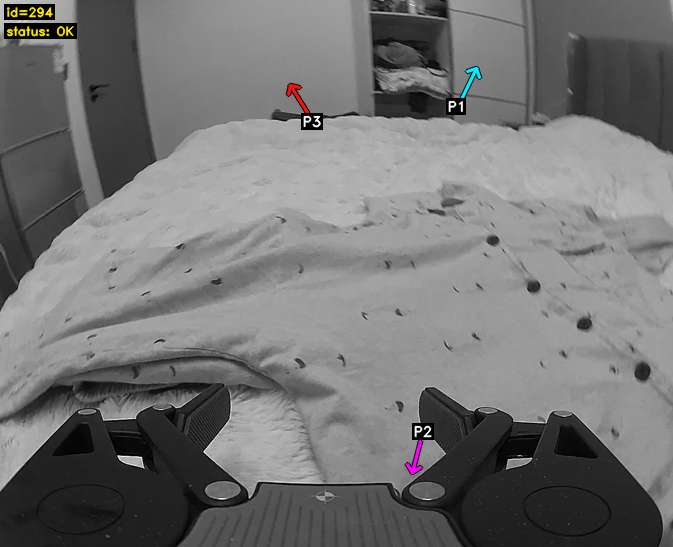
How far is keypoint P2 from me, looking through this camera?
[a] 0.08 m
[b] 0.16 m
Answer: [b] 0.16 m
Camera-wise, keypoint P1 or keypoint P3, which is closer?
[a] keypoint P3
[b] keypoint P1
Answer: [b] keypoint P1
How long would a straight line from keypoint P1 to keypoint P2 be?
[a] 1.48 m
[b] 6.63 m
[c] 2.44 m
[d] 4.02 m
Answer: [c] 2.44 m
